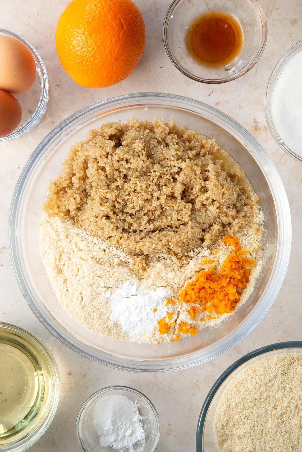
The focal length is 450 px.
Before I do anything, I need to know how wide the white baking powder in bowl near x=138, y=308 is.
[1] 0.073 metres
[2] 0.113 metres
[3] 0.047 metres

3

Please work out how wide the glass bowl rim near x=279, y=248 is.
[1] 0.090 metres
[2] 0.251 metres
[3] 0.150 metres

2

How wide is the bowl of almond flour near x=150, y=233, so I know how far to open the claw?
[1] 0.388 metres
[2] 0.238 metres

2

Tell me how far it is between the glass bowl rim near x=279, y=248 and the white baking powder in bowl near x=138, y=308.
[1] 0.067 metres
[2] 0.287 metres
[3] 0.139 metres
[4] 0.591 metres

3

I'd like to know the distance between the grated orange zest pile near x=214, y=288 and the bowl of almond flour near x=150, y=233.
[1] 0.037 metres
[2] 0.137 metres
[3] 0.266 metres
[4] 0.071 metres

4

